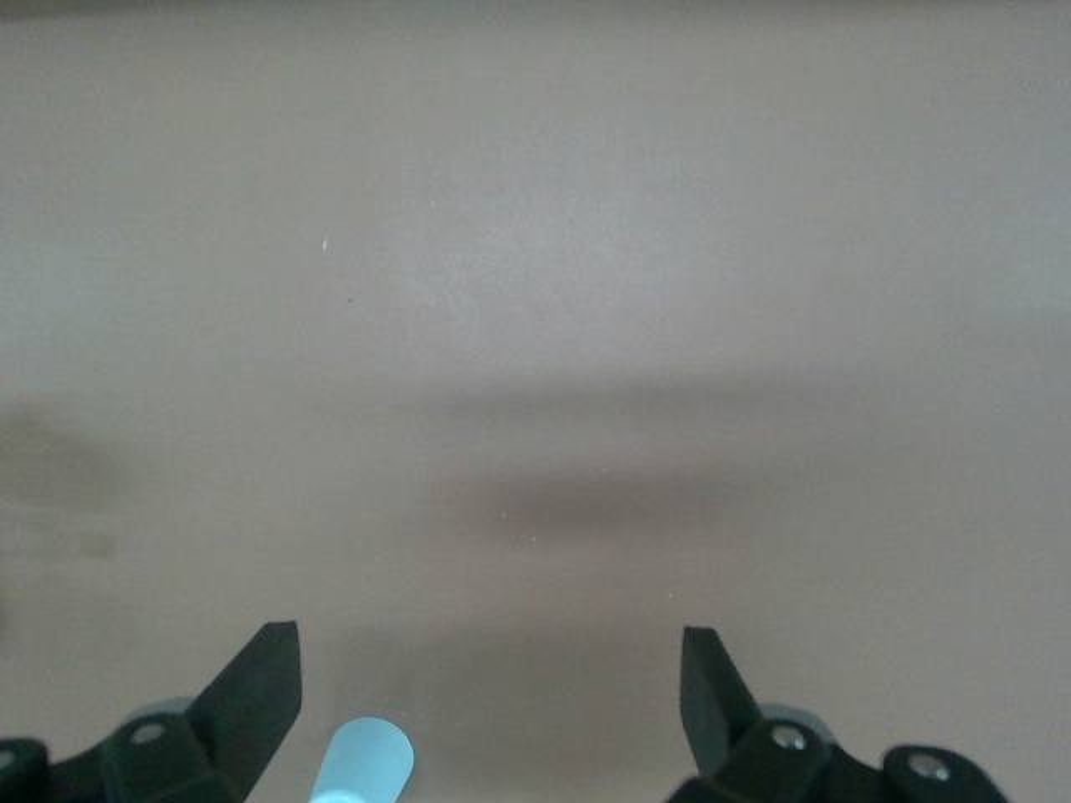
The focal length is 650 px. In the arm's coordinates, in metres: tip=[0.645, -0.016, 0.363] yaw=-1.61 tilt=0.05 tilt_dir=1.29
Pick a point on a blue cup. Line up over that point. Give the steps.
Blue cup: at (360, 767)
Spot straight below the gripper: (543, 430)
Gap right in the image ≈ -0.147 m
Gap up in the image ≈ -0.264 m
Image right, in the arm's axes = (cos(yaw), sin(yaw)) = (cos(-1.61), sin(-1.61)) = (-0.039, -0.999)
Image up, in the arm's axes = (-sin(yaw), cos(yaw)) = (0.999, -0.039)
Move = gap right · image right + gap up · image up = -0.147 · (-0.039, -0.999) + (-0.264) · (0.999, -0.039) = (-0.258, 0.157) m
New position = tip + move = (0.645, -0.016) + (-0.258, 0.157) = (0.387, 0.141) m
Length of the move = √((-0.258)² + 0.157²) = 0.302 m
Lined up before moving (within 0.02 m)? 0.302 ≥ 0.02, so no
